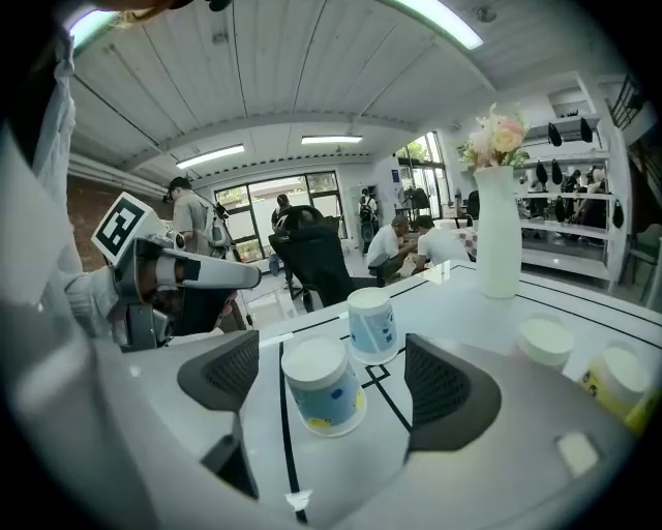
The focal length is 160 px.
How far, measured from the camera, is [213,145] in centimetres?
207.6

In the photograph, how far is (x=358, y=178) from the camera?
4.539 m

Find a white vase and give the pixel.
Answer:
(498,233)

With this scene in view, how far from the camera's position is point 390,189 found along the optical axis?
485.1cm

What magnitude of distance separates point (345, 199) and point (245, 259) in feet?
11.400

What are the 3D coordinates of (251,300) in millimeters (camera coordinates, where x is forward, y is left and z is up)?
(2585, 1433, -763)

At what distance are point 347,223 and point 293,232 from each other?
4168mm

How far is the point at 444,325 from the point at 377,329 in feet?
0.431

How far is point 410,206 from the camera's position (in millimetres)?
4643

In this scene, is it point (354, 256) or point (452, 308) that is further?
point (354, 256)

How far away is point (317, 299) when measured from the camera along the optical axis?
92.7cm

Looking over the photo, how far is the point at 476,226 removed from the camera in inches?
51.21

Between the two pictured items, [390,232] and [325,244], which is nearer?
[325,244]

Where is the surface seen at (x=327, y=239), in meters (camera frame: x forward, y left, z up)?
(0.675, 0.019, 0.081)

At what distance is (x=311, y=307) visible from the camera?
0.990 metres

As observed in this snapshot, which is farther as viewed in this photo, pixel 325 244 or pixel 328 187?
pixel 328 187

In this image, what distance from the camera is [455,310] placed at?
22.9 centimetres

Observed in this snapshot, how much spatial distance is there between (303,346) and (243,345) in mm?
71
